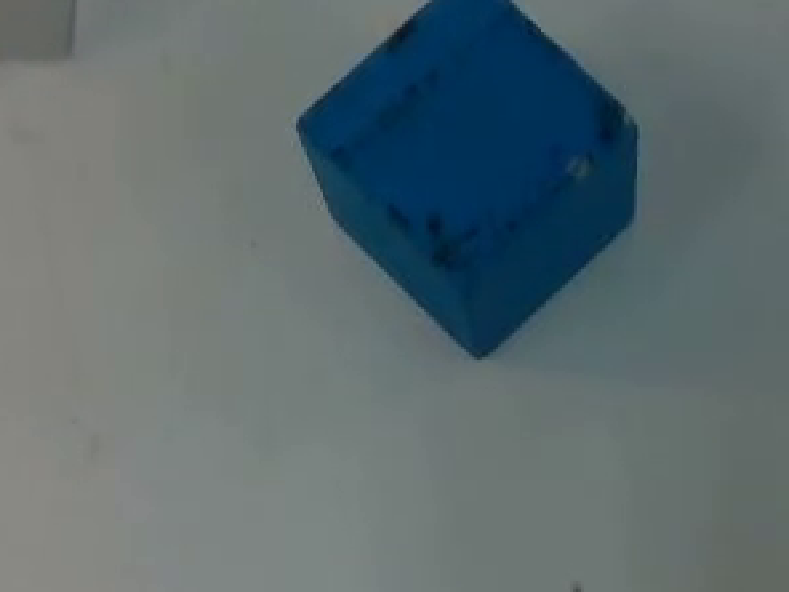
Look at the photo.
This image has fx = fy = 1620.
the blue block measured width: 6 cm
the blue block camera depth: 32 cm
